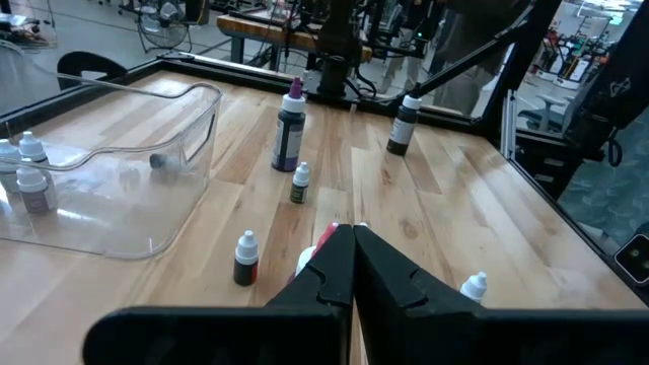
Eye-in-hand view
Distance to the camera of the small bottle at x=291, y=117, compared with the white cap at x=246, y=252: farther.
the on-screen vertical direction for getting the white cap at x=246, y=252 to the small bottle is up
